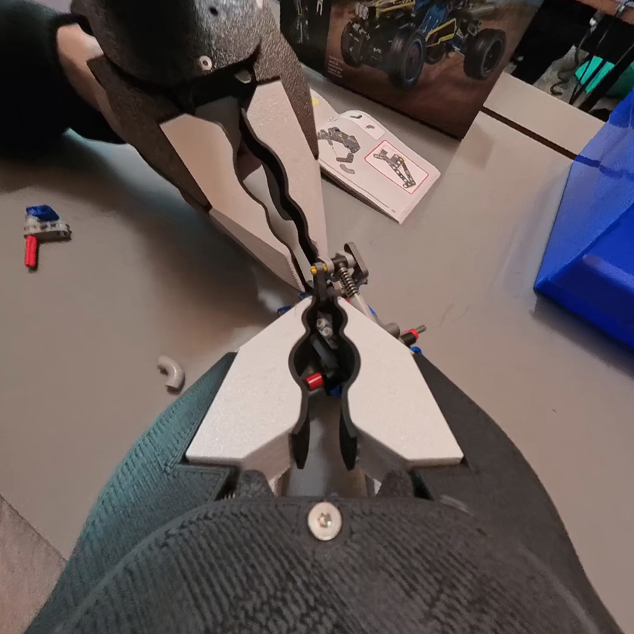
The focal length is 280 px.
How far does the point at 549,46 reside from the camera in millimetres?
1225

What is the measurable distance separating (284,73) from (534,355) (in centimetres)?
24.5

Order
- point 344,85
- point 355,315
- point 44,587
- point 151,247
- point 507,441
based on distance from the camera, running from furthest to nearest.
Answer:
point 344,85 → point 151,247 → point 44,587 → point 355,315 → point 507,441

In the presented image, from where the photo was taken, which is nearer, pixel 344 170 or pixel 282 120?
pixel 282 120

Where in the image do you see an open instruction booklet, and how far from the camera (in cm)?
(381, 166), 28.4 cm

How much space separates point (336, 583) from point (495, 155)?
0.437 m

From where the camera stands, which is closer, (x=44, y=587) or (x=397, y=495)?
(x=397, y=495)

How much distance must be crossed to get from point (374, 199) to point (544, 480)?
9.58 inches

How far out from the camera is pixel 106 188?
0.727ft

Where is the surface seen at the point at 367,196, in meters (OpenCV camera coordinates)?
(0.047, -0.110, 0.260)

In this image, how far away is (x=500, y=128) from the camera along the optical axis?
375mm

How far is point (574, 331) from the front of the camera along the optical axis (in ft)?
0.742

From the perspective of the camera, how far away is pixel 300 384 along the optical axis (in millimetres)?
82

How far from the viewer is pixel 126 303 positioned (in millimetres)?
180

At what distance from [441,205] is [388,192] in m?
0.056

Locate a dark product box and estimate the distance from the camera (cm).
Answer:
[406,42], 29.8 cm

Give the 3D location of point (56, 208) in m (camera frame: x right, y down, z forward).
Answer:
(-0.181, -0.076, 0.206)

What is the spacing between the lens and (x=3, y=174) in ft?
0.696

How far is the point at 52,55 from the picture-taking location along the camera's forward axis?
17.7 centimetres
